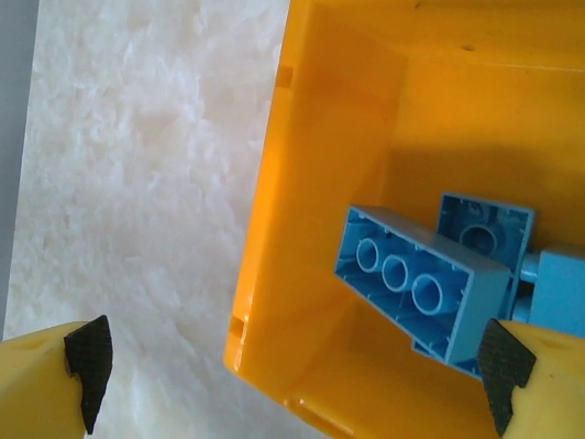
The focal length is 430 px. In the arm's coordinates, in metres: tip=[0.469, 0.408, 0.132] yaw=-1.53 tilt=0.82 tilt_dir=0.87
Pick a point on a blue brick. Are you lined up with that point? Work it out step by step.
Blue brick: at (445, 289)
Going straight down, the gripper lands at: (418, 291)
Offset right in the image: about 0.009 m
Offset up in the image: about 0.002 m
Image right, in the arm's axes = (cos(yaw), sin(yaw)) = (cos(-1.53), sin(-1.53)) = (0.041, -0.999)
Image up, in the arm's axes = (-sin(yaw), cos(yaw)) = (0.999, 0.041)
Move = offset right * image right + offset up * image up = 0.009 * (0.041, -0.999) + 0.002 * (0.999, 0.041) = (0.002, -0.009) m
Target = tip + move = (0.469, 0.408) + (0.002, -0.009) = (0.471, 0.399) m
Distance to move = sqrt(0.002^2 + (-0.009)^2) = 0.009 m
Lined up (within 0.02 m)? 0.009 < 0.02, so yes
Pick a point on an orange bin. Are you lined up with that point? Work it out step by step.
Orange bin: at (484, 78)
Going straight down, the gripper lands at: (418, 291)
Offset right in the image: about 0.014 m
Offset up in the image: about 0.081 m
Image right, in the arm's axes = (cos(yaw), sin(yaw)) = (cos(-1.53), sin(-1.53)) = (0.041, -0.999)
Image up, in the arm's axes = (-sin(yaw), cos(yaw)) = (0.999, 0.041)
Move = offset right * image right + offset up * image up = 0.014 * (0.041, -0.999) + 0.081 * (0.999, 0.041) = (0.081, -0.011) m
Target = tip + move = (0.469, 0.408) + (0.081, -0.011) = (0.550, 0.397) m
Distance to move = sqrt(0.081^2 + (-0.011)^2) = 0.082 m
Lined up (within 0.02 m)? 0.082 >= 0.02, so no
